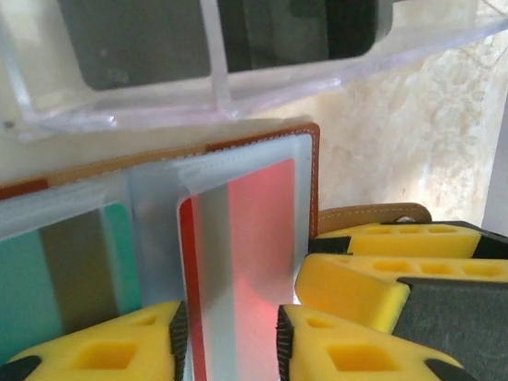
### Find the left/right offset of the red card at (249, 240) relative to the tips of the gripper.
right 0.5 cm

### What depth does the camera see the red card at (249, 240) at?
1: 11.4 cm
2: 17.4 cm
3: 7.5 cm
1

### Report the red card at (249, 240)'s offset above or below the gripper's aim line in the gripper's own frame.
up 0.7 cm

